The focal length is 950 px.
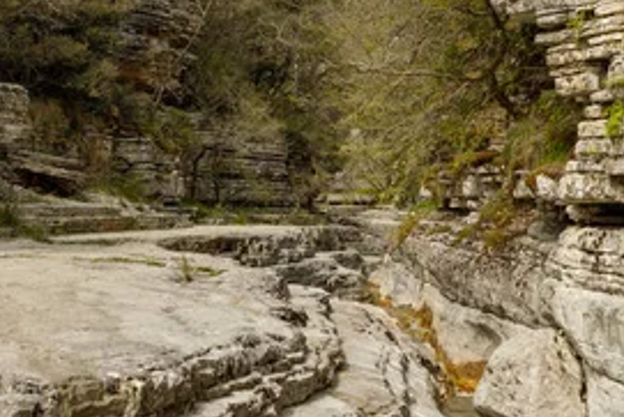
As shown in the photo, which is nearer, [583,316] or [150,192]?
[583,316]

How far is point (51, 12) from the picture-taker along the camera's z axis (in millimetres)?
25707

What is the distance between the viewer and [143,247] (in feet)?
60.0

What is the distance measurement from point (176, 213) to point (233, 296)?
44.8 ft

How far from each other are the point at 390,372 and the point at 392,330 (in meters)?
3.87

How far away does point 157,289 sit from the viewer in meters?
12.2

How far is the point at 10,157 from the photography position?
2281 centimetres

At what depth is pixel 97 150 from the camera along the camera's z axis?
26.1 metres

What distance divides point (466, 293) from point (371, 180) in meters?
5.20

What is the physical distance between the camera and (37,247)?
57.4 feet

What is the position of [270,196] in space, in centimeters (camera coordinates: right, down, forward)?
(-126, -34, 3062)

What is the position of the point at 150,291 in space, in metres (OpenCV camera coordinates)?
(-1.93, 1.02, 11.83)

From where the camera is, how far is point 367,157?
18.9 metres

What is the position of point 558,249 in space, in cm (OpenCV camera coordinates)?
(337, 56, 1267)

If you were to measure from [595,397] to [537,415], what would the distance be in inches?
29.8

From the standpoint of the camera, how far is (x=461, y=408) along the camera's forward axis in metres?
14.6

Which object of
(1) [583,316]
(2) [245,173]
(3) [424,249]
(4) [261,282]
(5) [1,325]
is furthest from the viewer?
(2) [245,173]

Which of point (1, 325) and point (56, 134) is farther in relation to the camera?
point (56, 134)

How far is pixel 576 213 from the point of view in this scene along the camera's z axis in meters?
12.4

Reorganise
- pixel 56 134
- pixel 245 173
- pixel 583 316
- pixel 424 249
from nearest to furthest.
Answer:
pixel 583 316 → pixel 424 249 → pixel 56 134 → pixel 245 173

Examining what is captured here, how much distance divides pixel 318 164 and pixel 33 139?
1233 centimetres

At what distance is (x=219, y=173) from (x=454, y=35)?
14184 millimetres

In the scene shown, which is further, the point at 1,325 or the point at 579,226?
the point at 579,226
